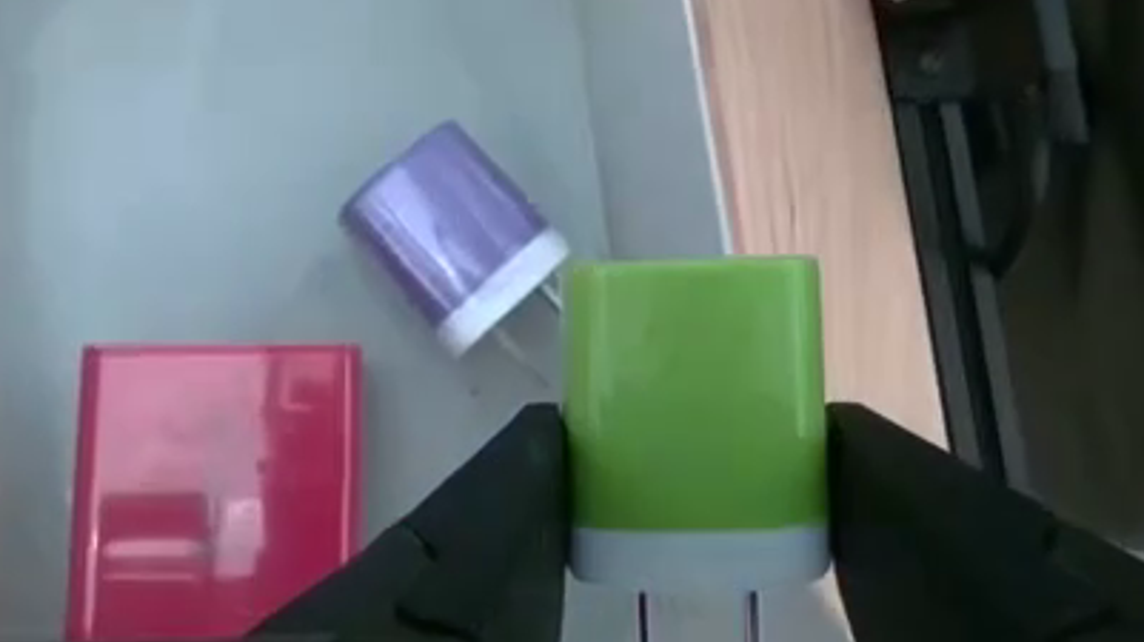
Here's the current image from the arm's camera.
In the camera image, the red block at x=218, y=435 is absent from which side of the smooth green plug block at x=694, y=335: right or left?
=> right
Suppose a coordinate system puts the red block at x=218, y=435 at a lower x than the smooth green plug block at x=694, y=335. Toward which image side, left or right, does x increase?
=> right
